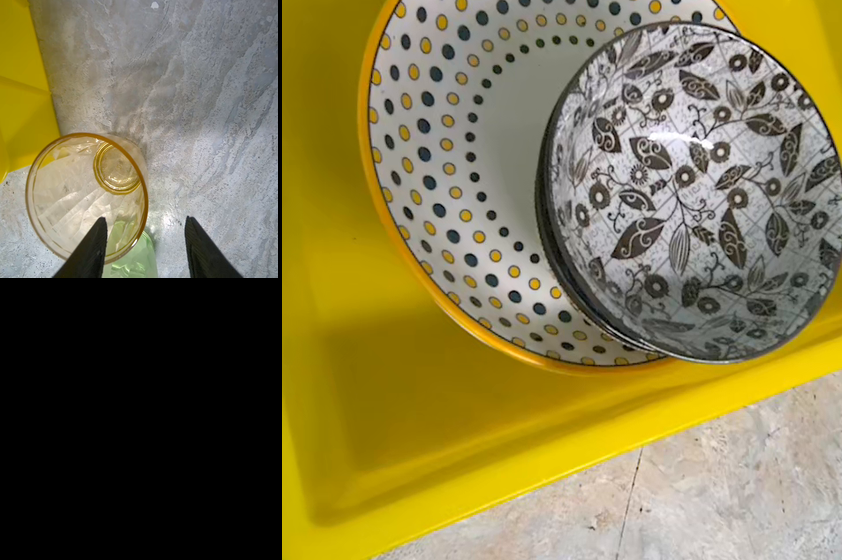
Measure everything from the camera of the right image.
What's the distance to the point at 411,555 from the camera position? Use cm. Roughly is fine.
28 cm.
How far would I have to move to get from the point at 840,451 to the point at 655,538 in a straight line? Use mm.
126 mm.
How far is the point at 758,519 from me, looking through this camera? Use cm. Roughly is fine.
32 cm.
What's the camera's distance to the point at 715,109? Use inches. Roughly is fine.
10 in.
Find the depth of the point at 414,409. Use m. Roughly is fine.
0.29 m.
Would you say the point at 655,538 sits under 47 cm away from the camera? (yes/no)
Yes.
